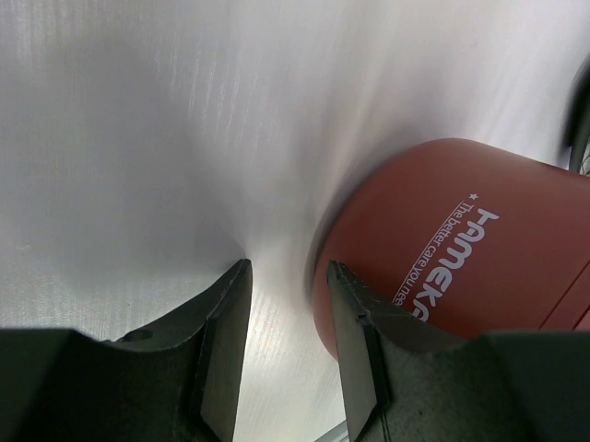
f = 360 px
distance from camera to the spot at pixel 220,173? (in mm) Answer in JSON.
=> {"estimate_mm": 119}
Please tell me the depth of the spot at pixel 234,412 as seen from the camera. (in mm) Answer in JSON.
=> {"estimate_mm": 109}
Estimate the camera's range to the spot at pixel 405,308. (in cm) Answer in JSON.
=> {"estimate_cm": 12.8}
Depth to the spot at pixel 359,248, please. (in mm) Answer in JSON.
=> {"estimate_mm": 149}
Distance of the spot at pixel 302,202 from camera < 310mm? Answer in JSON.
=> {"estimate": true}
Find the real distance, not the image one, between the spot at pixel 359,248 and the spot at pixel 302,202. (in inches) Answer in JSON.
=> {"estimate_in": 1.2}
